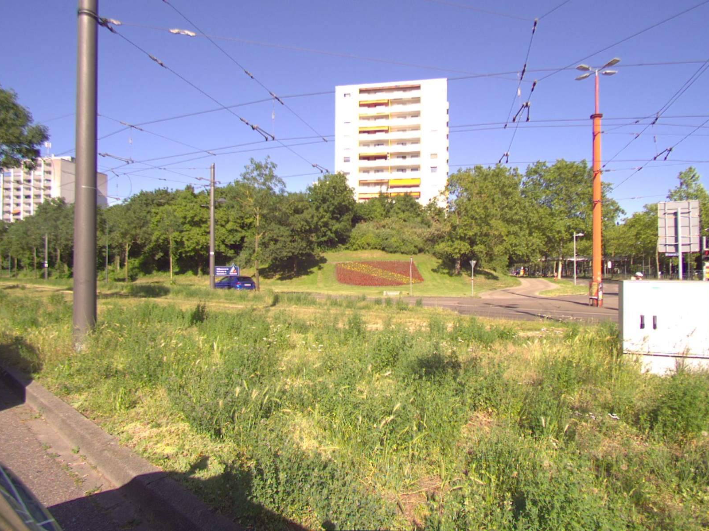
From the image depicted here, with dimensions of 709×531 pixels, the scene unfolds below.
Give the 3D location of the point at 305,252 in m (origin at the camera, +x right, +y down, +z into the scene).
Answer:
(-4.94, -1.28, 44.62)

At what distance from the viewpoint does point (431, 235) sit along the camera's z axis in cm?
5332

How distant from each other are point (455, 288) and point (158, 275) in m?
43.4

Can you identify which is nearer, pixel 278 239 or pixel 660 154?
pixel 660 154

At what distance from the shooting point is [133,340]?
7262 millimetres

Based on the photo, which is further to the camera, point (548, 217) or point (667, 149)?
point (548, 217)

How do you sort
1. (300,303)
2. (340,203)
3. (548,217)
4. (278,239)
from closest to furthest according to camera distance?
(300,303) → (278,239) → (340,203) → (548,217)

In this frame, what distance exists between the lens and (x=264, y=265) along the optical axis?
4558 centimetres

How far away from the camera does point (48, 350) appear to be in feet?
21.8

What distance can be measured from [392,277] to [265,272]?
1529 cm

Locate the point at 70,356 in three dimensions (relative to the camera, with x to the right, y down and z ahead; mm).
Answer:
(-4277, 1332, 6723)

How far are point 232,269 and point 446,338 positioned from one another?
40.0 metres

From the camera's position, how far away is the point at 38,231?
58505 millimetres

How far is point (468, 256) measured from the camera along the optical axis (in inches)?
2075

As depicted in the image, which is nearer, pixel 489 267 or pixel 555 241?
pixel 489 267

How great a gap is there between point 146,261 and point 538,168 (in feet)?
215

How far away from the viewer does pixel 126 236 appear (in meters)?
38.4

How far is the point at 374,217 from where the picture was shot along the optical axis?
59.8 metres

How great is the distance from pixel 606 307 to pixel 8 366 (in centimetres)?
2445

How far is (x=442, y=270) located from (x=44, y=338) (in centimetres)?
4395

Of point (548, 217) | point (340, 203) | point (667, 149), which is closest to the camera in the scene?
point (667, 149)

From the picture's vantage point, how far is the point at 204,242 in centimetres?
5153

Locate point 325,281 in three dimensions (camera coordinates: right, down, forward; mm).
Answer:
(-3062, 1590, 45875)
